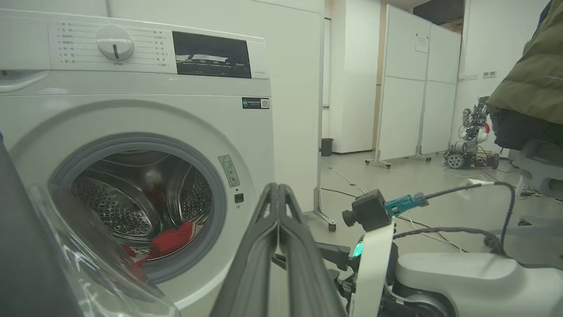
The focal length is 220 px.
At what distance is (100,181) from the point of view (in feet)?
1.342
